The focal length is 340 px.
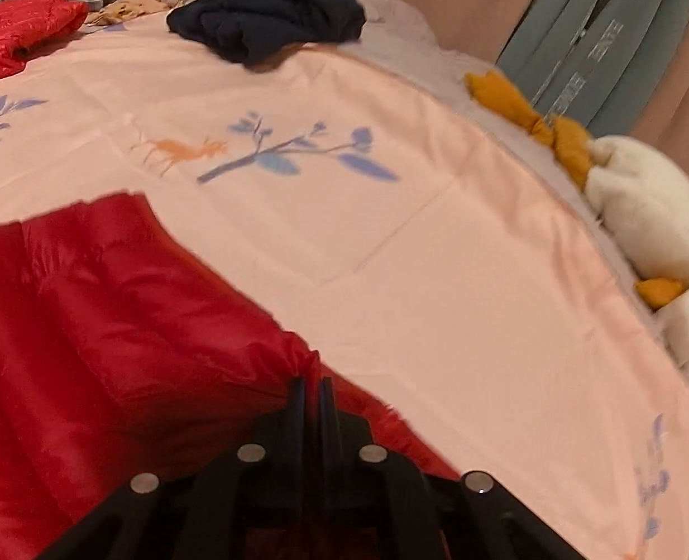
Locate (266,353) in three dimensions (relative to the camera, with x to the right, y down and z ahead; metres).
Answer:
(-0.029, 0.028, 0.125)

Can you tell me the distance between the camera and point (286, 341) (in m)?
0.130

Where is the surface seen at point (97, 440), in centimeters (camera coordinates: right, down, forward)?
(-8.4, 5.5, 8.6)

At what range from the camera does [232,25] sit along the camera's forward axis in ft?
1.198

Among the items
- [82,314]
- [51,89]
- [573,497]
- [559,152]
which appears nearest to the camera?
[82,314]

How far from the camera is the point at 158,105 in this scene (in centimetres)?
28.5

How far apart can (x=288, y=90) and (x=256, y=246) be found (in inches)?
11.48

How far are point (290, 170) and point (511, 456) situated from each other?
11.29 inches

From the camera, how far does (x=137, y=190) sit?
0.210 metres

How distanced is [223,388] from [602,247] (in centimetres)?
46.9

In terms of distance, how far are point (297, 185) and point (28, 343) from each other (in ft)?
0.753

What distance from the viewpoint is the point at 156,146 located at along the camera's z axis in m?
0.247

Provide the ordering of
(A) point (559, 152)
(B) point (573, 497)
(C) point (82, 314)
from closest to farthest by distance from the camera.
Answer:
(C) point (82, 314), (B) point (573, 497), (A) point (559, 152)

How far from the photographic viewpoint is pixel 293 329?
0.196m

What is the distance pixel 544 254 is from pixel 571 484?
0.828 feet

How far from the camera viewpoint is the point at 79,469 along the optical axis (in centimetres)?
7.6

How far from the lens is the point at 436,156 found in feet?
1.275

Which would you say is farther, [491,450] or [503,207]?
[503,207]

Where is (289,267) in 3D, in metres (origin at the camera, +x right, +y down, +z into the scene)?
(-0.036, -0.009, 0.223)

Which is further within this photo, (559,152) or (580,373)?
(559,152)

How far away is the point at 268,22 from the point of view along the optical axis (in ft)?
1.224

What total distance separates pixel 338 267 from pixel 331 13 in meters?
0.411
